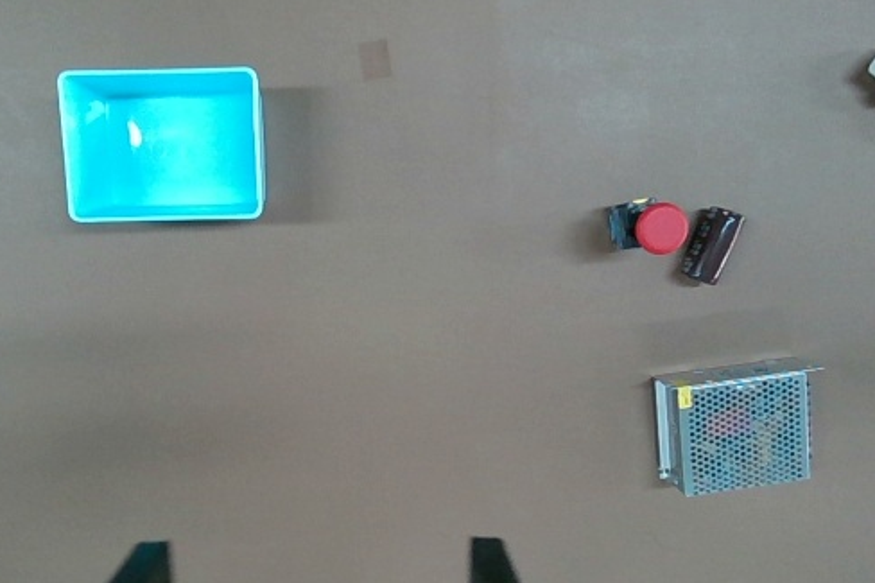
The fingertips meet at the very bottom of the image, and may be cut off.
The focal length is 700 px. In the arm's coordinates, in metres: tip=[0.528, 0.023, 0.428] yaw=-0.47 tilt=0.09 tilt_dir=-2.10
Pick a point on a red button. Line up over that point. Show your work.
Red button: pixel (660, 226)
Where the gripper would land: (356, 289)
Offset right in the picture ≈ 0.227 m
Offset up in the picture ≈ 0.054 m
Picture right, in the arm's axes = (cos(yaw), sin(yaw)) = (cos(-0.47), sin(-0.47)) = (0.892, -0.453)
Picture up, in the arm's axes = (-sin(yaw), cos(yaw)) = (0.453, 0.892)
Move = offset right × picture right + offset up × picture up = 0.227 × (0.892, -0.453) + 0.054 × (0.453, 0.892) = (0.227, -0.055) m
Target = tip + move = (0.528, 0.023) + (0.227, -0.055) = (0.755, -0.032) m
Length of the move = √(0.227² + (-0.055)²) = 0.234 m
Lined up before moving (within 0.02 m)? 0.234 ≥ 0.02, so no
